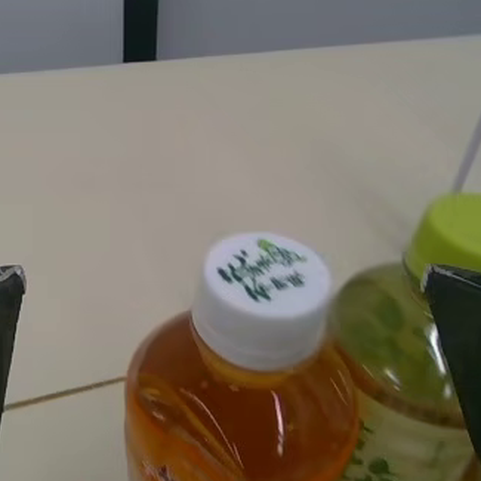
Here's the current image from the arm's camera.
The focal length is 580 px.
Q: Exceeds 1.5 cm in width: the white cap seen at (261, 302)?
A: yep
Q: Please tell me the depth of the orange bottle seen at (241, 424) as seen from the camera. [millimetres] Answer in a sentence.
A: Looking through the camera, the orange bottle seen at (241, 424) is about 132 mm away.
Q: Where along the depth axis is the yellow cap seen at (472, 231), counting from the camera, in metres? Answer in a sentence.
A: Measured from the camera, the yellow cap seen at (472, 231) is 0.138 m away.
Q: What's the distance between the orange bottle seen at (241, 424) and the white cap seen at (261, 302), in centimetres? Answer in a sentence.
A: A straight line from the orange bottle seen at (241, 424) to the white cap seen at (261, 302) would be 3.2 cm long.
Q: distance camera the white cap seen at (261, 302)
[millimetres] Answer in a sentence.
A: From the lens, the white cap seen at (261, 302) is about 120 mm away.
